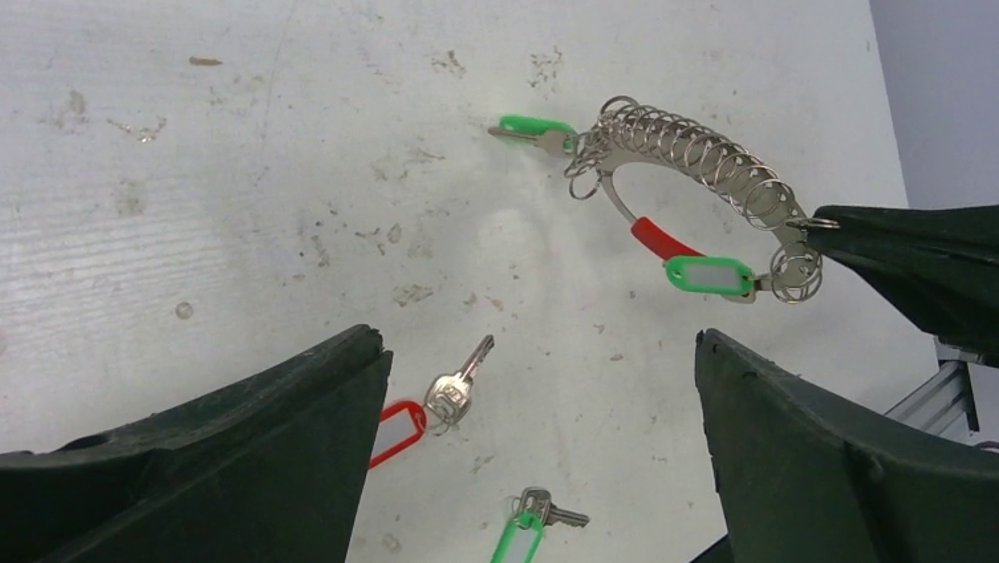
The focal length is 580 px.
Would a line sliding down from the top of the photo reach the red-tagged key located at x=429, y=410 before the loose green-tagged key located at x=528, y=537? yes
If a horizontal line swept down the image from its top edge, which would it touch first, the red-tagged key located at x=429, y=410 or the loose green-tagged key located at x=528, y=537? the red-tagged key
